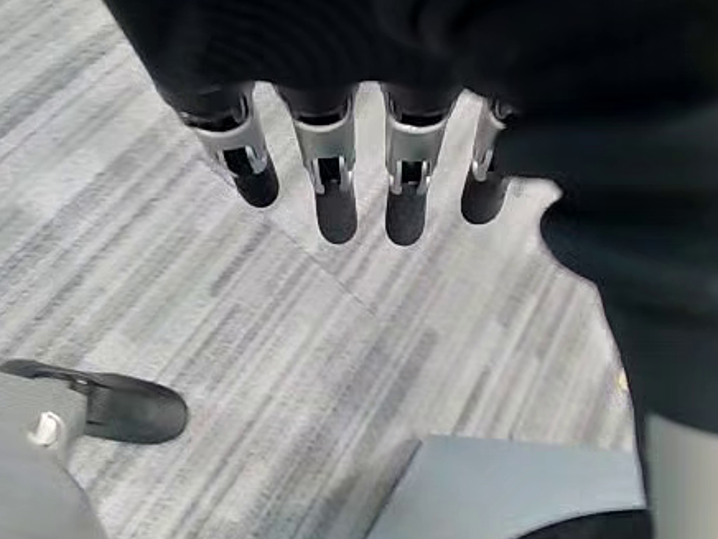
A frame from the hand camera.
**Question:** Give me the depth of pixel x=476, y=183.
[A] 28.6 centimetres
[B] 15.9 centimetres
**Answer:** B

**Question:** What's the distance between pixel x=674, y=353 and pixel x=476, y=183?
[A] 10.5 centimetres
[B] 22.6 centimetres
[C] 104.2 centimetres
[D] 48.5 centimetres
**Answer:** A

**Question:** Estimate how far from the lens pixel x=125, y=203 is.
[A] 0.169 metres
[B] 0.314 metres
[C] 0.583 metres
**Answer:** C

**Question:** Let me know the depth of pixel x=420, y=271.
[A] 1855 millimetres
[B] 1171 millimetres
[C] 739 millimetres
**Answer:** C

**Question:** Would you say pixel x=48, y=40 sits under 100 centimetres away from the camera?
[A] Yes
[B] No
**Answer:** A

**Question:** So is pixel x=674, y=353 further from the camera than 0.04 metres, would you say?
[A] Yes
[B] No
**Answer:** A

